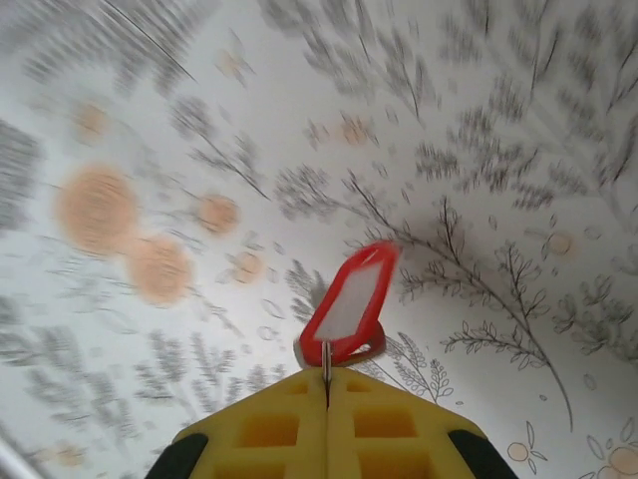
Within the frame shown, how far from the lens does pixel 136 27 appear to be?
174mm

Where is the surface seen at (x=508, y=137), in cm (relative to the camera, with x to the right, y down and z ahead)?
(7.7, -4.2, 15.9)

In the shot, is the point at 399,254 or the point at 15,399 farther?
the point at 15,399

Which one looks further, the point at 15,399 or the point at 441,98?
the point at 15,399

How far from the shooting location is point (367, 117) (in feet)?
0.541

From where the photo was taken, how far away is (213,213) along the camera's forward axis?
0.173 meters

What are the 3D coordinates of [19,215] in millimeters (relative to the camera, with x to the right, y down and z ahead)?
(-144, -11, 183)

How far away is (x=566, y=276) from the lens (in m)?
0.159

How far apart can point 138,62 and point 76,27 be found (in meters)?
0.035

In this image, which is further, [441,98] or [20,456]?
[20,456]

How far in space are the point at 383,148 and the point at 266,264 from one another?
0.071m

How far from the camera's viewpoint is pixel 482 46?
159 millimetres

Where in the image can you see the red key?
[349, 299]

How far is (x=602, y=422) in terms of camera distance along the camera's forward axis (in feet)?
0.523

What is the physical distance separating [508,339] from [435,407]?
10.8cm

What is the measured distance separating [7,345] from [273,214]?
0.146 meters

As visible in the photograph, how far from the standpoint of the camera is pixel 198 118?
0.566 feet

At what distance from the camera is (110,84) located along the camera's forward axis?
0.176 metres
